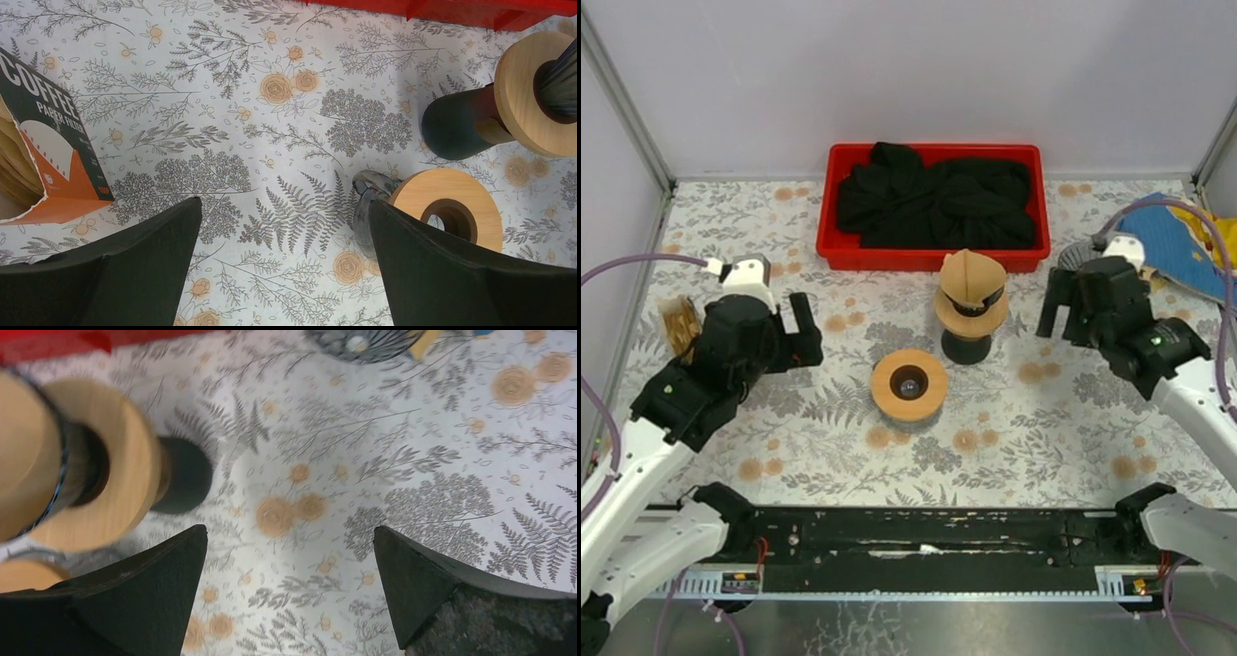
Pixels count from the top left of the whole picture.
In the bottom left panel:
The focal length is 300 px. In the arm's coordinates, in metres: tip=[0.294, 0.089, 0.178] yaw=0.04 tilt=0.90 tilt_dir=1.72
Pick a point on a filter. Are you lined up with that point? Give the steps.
Filter: pixel (20, 452)
Going straight down, the gripper lands at: (313, 514)
Error right in the picture ≈ -0.118 m
Error up in the picture ≈ 0.040 m
Picture right, in the arm's axes = (cos(yaw), sin(yaw)) = (cos(0.04), sin(0.04)) = (0.999, 0.040)
Picture up, in the arm's axes = (-sin(yaw), cos(yaw)) = (-0.040, 0.999)
Move = error right × picture right + error up × picture up = -0.118 × (0.999, 0.040) + 0.040 × (-0.040, 0.999) = (-0.119, 0.035) m
Target = tip + move = (0.294, 0.089) + (-0.119, 0.035) = (0.175, 0.124) m
Length of the move = √((-0.119)² + 0.035²) = 0.124 m
Lined up (within 0.02 m)? 0.124 ≥ 0.02, so no
